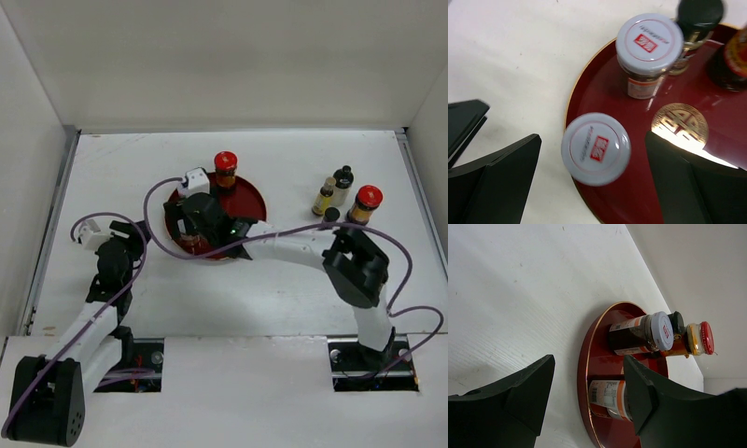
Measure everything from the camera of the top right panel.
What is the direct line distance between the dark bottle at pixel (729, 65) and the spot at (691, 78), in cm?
approximately 5 cm
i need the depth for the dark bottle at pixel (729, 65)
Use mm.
approximately 207 mm
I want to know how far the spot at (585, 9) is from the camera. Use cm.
approximately 31 cm
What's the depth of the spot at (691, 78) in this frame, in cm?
approximately 25 cm
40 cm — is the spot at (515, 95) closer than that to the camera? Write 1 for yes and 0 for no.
1
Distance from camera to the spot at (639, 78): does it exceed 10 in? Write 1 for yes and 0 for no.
0
